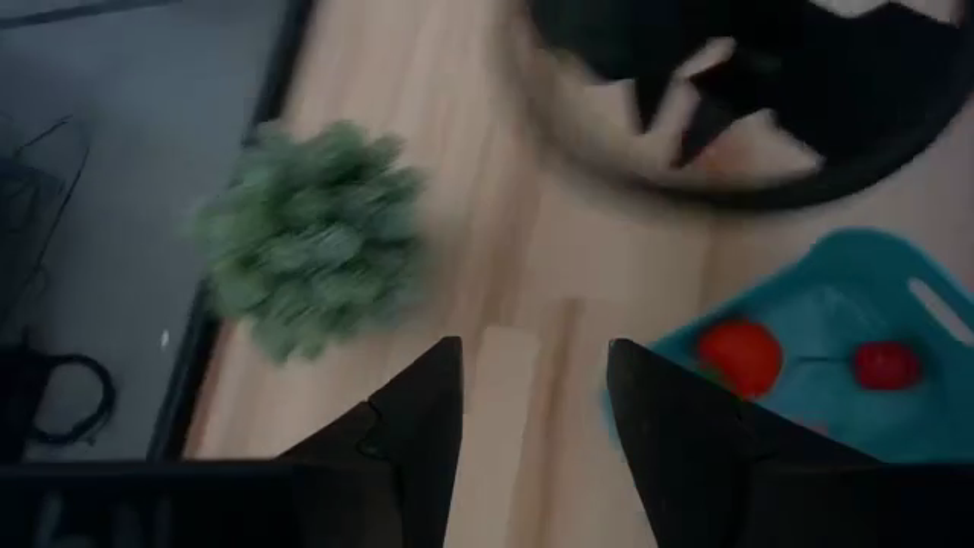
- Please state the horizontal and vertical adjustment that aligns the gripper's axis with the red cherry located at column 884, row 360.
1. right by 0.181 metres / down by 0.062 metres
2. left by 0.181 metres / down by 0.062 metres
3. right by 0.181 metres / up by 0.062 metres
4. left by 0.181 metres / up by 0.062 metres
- 1
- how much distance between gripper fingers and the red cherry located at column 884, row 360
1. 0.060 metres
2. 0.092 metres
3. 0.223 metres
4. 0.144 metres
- 3
